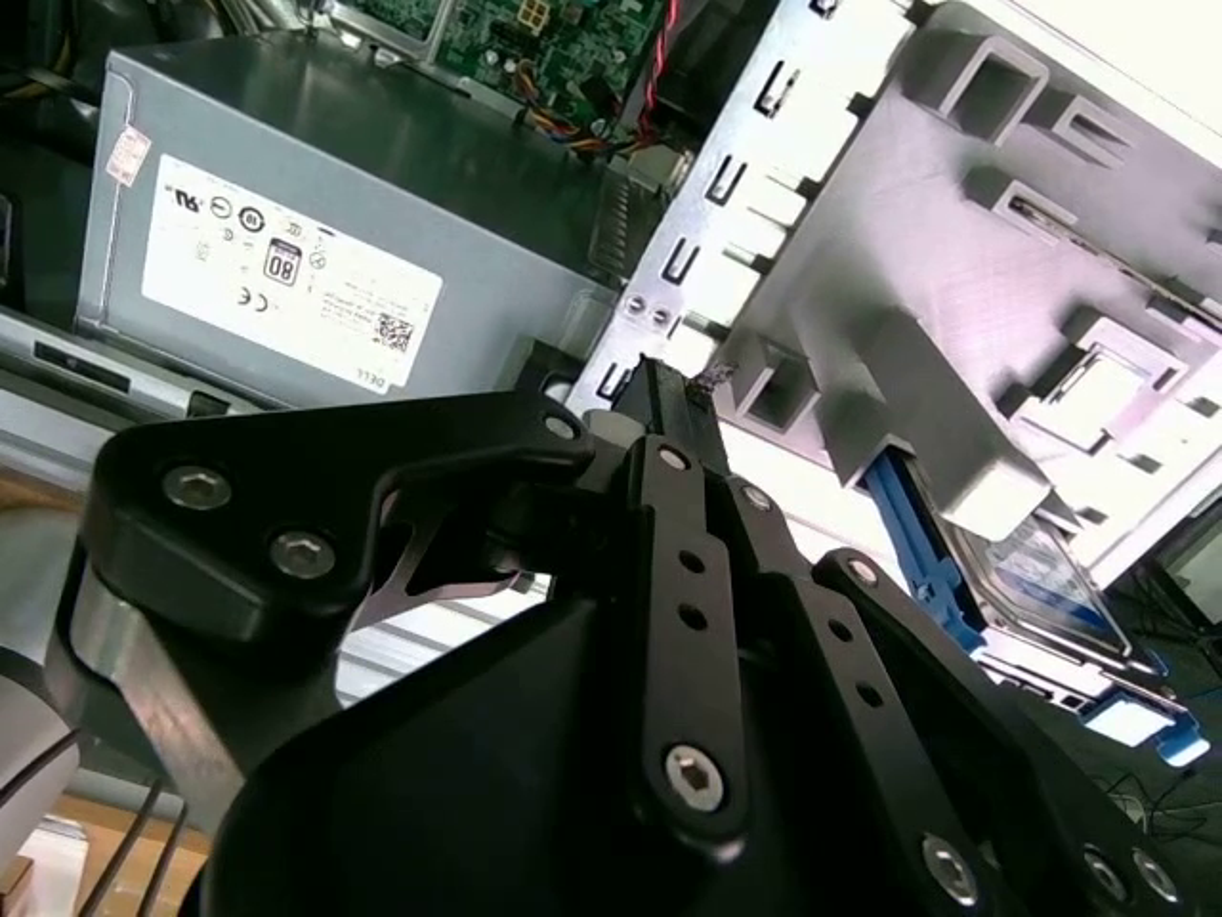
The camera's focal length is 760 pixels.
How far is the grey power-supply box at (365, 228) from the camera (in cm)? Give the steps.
Actual size ≈ 13.2 cm
Edges: (93, 195), (586, 255)
Size in the image = sqrt((586 - 93)^2 + (255 - 195)^2) = 497 px
Distance from the camera = focal length * actual size / size in the image = 760 * 13.2 / 497 = 20.2 cm
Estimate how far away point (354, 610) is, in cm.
7.2
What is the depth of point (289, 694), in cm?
7.1
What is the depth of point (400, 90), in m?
0.27
